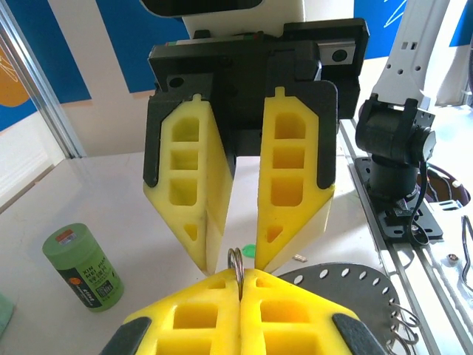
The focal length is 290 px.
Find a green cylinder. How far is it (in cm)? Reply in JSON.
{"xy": [72, 251], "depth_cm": 31.2}
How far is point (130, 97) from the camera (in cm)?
74.7
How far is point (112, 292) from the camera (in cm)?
35.9
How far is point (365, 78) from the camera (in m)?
0.651
